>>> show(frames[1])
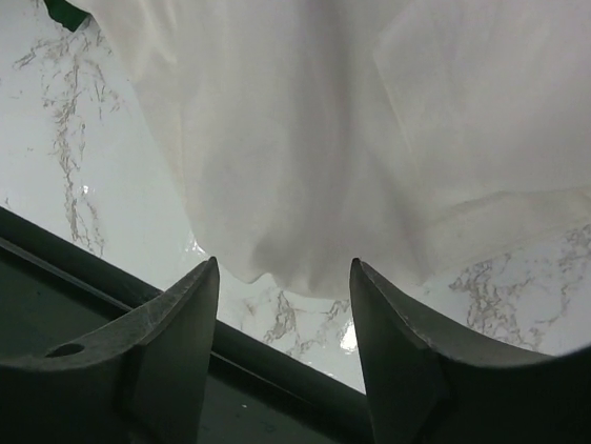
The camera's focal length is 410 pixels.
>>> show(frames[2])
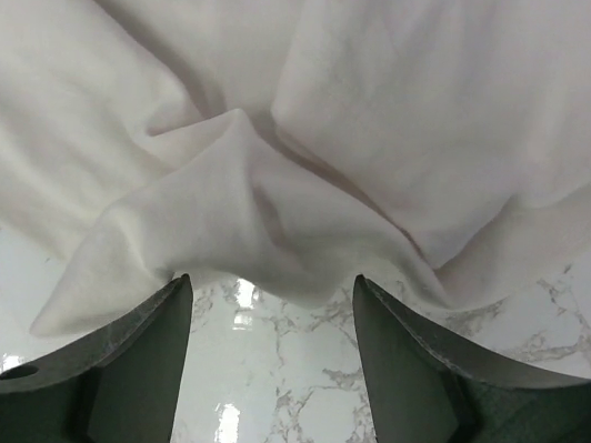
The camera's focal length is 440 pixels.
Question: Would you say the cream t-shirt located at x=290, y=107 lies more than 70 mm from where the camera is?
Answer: yes

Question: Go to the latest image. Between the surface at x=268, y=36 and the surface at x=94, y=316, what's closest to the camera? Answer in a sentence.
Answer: Of the two, the surface at x=268, y=36 and the surface at x=94, y=316, the one nearest the camera is the surface at x=94, y=316.

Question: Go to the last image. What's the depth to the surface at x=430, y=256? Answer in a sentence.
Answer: The range from the camera to the surface at x=430, y=256 is 161 mm.

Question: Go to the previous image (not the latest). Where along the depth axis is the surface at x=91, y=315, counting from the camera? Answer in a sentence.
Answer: As far as I can tell, the surface at x=91, y=315 is 269 mm from the camera.

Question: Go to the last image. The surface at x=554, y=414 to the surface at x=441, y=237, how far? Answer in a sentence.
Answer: Between the surface at x=554, y=414 and the surface at x=441, y=237, the distance is 116 mm.

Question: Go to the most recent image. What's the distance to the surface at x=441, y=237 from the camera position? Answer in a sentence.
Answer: From the lens, the surface at x=441, y=237 is about 159 mm away.

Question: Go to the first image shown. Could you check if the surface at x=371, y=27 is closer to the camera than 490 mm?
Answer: yes

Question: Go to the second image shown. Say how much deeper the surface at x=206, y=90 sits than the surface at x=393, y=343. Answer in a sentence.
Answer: The depth gap between the surface at x=393, y=343 and the farther surface at x=206, y=90 is 82 mm.

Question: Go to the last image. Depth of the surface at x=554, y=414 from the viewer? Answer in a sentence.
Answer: From the lens, the surface at x=554, y=414 is about 47 mm away.

